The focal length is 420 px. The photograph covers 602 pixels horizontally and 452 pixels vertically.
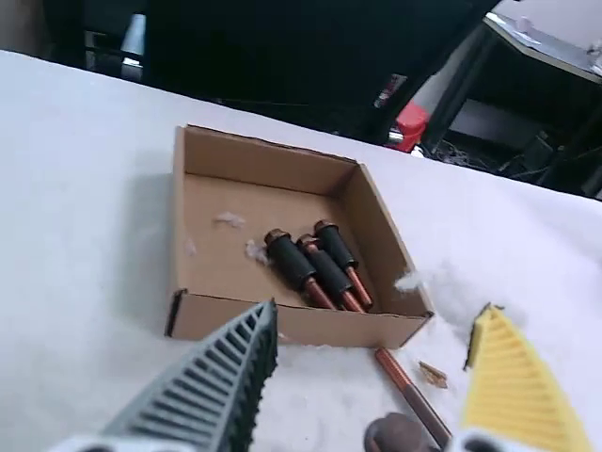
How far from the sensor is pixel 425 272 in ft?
1.221

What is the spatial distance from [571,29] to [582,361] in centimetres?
256.0

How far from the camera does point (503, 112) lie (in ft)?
7.904

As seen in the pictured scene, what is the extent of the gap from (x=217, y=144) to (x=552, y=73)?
2.462 m

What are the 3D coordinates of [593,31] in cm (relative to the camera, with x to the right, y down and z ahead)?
(157.9, -105.9, 228.0)

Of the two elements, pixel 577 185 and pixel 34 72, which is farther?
pixel 577 185

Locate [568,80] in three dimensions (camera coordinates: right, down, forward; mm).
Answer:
(1428, -785, 2270)

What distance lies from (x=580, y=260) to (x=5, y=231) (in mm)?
558

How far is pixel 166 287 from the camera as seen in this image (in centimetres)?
26.9

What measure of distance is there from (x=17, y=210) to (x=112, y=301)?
9.5cm

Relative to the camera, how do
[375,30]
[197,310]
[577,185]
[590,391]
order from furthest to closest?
[577,185]
[375,30]
[590,391]
[197,310]

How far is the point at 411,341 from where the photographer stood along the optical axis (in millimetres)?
304

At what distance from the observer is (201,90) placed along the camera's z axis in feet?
2.238

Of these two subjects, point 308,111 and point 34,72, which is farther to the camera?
point 308,111

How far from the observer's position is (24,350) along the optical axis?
0.695 ft

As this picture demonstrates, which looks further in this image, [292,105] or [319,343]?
[292,105]

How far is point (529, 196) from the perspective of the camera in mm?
590

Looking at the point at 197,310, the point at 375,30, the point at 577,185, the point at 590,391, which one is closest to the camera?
the point at 197,310

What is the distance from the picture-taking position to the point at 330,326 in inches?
10.27

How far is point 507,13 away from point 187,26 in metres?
2.205

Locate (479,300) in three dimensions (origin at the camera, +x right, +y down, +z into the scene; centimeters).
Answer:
(15.4, 6.3, 36.8)

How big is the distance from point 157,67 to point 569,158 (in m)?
2.153

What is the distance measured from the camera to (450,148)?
2469mm
